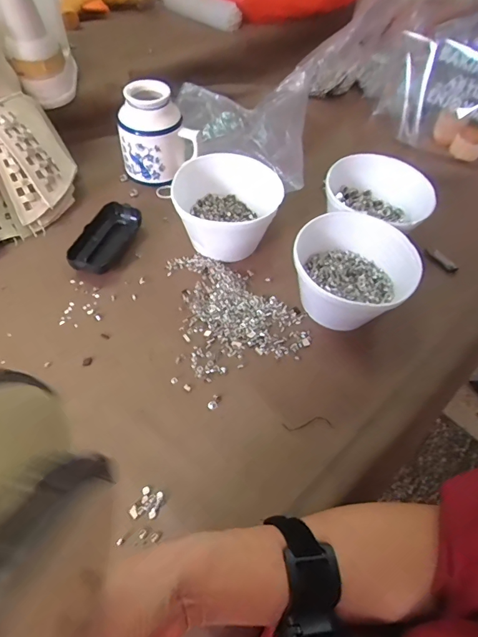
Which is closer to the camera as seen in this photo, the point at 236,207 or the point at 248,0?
the point at 236,207

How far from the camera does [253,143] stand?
57.1cm

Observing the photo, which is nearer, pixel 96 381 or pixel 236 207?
pixel 96 381

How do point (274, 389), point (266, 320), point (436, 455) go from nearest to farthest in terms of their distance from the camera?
point (274, 389)
point (266, 320)
point (436, 455)

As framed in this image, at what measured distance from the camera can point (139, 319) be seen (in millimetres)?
462

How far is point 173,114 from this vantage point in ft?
1.752

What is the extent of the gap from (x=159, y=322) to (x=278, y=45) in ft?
1.946

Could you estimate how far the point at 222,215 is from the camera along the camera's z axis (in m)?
0.548

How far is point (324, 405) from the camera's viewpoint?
0.423 m

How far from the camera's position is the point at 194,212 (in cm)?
53.0

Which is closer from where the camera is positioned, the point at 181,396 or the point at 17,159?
the point at 181,396

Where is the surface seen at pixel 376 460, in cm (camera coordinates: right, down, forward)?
(13.0, 13.5, 39.1)

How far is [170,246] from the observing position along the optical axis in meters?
0.534

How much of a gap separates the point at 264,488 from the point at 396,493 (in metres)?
0.794

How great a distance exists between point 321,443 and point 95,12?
781 mm

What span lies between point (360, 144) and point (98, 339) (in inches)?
24.98

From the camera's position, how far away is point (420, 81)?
2.250 ft

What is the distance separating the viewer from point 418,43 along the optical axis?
653mm

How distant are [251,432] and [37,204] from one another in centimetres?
38.2

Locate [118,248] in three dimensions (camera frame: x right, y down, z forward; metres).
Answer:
(-0.145, -0.084, 0.498)

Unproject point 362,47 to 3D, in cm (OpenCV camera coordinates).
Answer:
(21.6, -47.7, 72.6)

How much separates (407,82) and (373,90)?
10.0 centimetres

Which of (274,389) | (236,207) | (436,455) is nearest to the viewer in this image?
(274,389)
